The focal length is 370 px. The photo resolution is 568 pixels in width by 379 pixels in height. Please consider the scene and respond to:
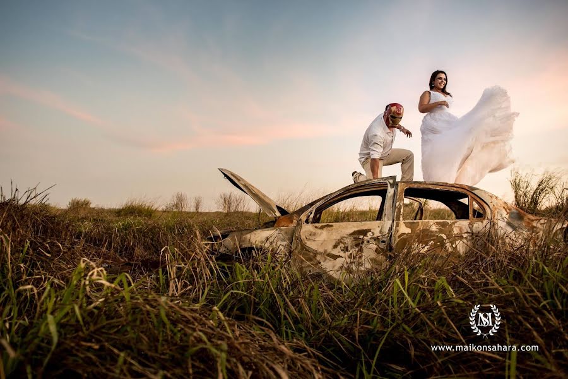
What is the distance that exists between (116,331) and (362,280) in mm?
1840

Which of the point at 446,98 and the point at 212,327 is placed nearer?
the point at 212,327

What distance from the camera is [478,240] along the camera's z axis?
3703 mm

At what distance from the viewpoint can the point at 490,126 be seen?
662cm

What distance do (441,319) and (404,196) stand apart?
256 cm

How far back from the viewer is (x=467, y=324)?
6.93ft

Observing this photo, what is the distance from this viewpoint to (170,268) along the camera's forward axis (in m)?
2.58

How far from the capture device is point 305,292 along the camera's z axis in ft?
8.71

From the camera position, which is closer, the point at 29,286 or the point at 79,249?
the point at 29,286

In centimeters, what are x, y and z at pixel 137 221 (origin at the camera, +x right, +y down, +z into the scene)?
(-343, 75, 877)

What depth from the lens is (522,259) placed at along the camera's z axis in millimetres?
2840

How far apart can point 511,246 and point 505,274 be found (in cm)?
58

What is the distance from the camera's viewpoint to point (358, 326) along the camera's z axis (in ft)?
6.74

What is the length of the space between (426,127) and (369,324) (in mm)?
5738

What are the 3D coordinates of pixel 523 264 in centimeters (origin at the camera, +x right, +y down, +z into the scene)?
(179, 56, 279)

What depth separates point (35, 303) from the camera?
2.30 metres

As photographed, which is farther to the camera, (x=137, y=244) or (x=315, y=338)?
(x=137, y=244)

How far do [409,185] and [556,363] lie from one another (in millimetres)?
2904

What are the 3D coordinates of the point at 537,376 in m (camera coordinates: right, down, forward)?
(1.09, 0.80, 1.60)

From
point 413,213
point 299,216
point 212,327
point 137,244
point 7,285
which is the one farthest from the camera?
point 413,213

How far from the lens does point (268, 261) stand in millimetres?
2904

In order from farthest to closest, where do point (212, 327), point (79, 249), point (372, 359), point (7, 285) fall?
1. point (79, 249)
2. point (7, 285)
3. point (372, 359)
4. point (212, 327)

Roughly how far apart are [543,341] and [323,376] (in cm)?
106
